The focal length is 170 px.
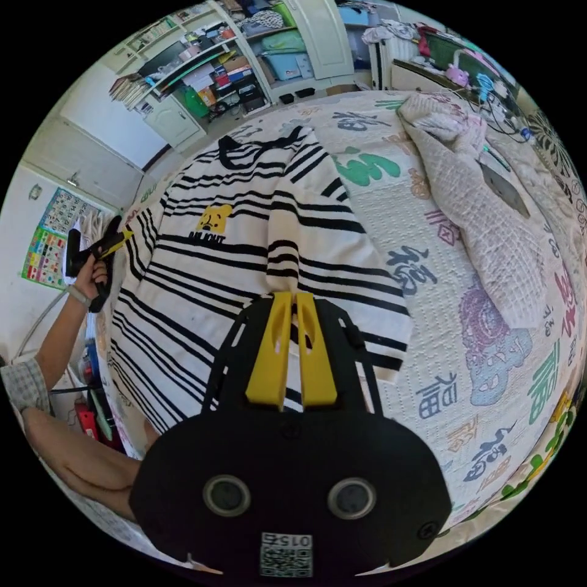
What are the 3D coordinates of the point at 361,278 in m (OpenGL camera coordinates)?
(0.062, 0.014, -0.151)

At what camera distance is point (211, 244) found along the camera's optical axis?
21.3 centimetres

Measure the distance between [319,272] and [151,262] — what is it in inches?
11.63

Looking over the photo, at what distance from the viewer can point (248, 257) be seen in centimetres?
19.2

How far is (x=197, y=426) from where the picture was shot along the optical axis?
0.136 ft

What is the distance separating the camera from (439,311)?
5.23 inches

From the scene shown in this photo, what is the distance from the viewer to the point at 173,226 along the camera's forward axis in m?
0.250

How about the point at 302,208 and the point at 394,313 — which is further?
the point at 302,208

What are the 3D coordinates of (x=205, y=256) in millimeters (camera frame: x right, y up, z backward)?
(-119, 51, -213)

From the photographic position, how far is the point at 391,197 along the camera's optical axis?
0.166 metres

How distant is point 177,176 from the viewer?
30.5cm

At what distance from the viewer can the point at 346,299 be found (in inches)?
5.91

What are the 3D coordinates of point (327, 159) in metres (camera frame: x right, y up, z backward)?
(0.044, 0.175, -0.184)

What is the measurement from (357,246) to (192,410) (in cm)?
29.0

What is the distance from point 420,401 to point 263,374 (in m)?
0.162

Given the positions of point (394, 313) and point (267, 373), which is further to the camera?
point (394, 313)

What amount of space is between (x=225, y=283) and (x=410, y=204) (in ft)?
0.784

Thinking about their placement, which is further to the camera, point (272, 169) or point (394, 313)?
point (272, 169)

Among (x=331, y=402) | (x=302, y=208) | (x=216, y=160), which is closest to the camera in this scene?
(x=331, y=402)

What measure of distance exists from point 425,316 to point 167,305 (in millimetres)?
325

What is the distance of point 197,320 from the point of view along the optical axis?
19.8 cm

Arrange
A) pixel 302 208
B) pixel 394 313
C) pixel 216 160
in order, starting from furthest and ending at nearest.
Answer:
pixel 216 160, pixel 302 208, pixel 394 313

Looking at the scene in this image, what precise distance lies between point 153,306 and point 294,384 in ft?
0.829
